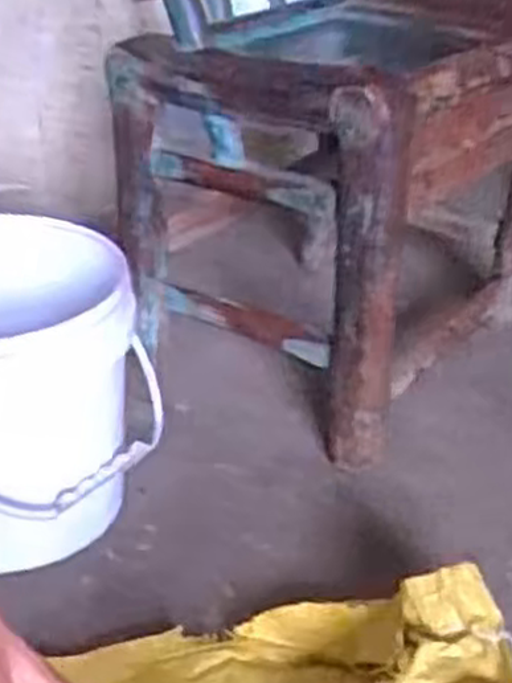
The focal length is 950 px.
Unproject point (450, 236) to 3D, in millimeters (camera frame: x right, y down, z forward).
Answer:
(205, -110, 1024)

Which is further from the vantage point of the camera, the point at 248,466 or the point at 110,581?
the point at 248,466

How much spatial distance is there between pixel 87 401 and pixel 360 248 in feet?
0.752

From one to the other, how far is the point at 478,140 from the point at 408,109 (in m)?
0.126

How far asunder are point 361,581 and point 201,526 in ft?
0.432

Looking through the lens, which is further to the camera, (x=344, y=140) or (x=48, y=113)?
(x=48, y=113)

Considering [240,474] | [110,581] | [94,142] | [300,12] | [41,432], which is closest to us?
[41,432]

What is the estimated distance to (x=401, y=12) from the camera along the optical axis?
955 mm

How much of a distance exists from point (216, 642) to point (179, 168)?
382 mm

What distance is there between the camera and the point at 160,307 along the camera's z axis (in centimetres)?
86.4

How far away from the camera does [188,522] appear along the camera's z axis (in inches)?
29.17

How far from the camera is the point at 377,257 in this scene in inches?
28.19

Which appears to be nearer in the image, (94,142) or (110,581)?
(110,581)

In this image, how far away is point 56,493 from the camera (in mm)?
667

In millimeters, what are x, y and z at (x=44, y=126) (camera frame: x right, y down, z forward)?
(-229, -231, 1048)

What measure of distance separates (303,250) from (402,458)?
1.263ft

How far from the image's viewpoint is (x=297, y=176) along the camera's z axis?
0.724 metres

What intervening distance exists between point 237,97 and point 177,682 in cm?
41.8

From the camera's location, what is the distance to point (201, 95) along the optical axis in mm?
727

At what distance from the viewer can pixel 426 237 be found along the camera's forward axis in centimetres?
102.5

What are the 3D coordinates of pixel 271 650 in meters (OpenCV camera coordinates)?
(0.011, 0.204, 0.611)

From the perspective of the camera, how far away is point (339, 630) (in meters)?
0.614

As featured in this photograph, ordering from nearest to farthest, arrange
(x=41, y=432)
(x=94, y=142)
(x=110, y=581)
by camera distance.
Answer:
(x=41, y=432) → (x=110, y=581) → (x=94, y=142)
